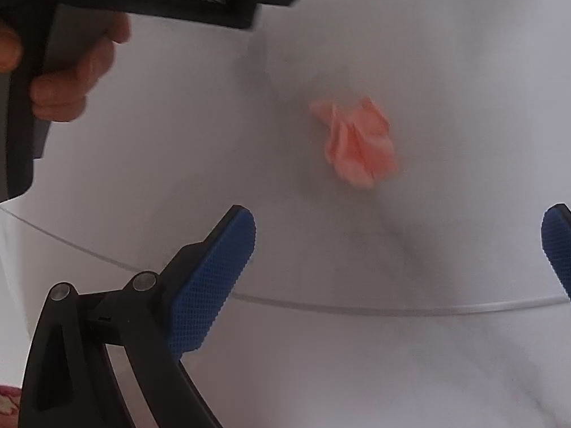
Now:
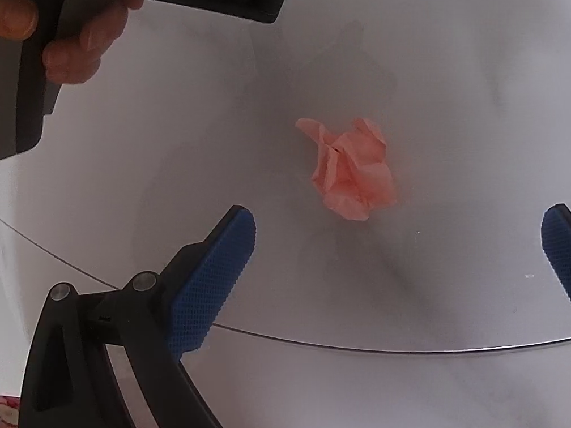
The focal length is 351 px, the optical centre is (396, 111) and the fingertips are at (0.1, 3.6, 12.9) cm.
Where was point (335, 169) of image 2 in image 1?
[346, 141]
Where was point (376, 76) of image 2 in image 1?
[380, 63]
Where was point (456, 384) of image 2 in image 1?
[452, 344]
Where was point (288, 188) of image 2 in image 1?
[300, 165]
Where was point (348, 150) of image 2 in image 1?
[357, 125]
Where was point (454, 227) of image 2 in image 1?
[450, 193]
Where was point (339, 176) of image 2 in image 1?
[348, 148]
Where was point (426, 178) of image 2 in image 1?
[425, 151]
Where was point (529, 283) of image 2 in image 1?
[522, 244]
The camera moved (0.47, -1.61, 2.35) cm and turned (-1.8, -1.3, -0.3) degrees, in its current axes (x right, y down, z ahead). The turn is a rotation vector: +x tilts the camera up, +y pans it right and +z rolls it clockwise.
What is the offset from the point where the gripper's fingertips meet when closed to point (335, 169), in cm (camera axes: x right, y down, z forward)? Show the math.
In image 1: (346, 141)
Lens distortion: small
With the camera's turn undone = (346, 141) rotated by (1.8, 1.3, 0.3) degrees = (354, 130)
Shift in y = 130 - 169 = -39 px
Pixels from centre = 130 - 111 = 19 px
Depth = (focal length * move down - pixels from centre * move ahead) / shift = (351 * (-1.61) - 19 * 2.35) / (-39) = (-565.11 - 44.65) / (-39) = -609.76 / (-39) = 15.6 cm
Right of the camera = (x - centre x) * depth / focal length = (335 - 396) * 15.6 / 351 = -2.7 cm
Down from the camera = (y - centre y) * depth / focal length = (169 - 111) * 15.6 / 351 = 2.6 cm
Offset = (right, down, depth) - fingertips = (-2.7, 2.6, 15.6) - (0.1, 3.6, 12.9) = (-2.8, -1.0, 2.7) cm
Would closing now pinch that exact spot? no
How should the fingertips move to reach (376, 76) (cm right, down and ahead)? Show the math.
In image 1: (380, 63)
Lens distortion: small
With the camera's turn undone = (380, 63) rotated by (1.8, 1.3, 0.3) degrees = (388, 52)
Shift in y = 52 - 76 = -24 px
Pixels from centre = 52 - 111 = -59 px
Depth = (focal length * move down - pixels from centre * move ahead) / shift = (351 * (-1.61) - (-59) * 2.35) / (-24) = (-565.11 - (-138.65)) / (-24) = -426.46 / (-24) = 17.8 cm
Right of the camera = (x - centre x) * depth / focal length = (376 - 396) * 17.8 / 351 = -1.0 cm
Down from the camera = (y - centre y) * depth / focal length = (76 - 111) * 17.8 / 351 = -1.8 cm
Offset = (right, down, depth) - fingertips = (-1.0, -1.8, 17.8) - (0.1, 3.6, 12.9) = (-1.1, -5.4, 4.9) cm
Would closing now pinch that exact spot? no
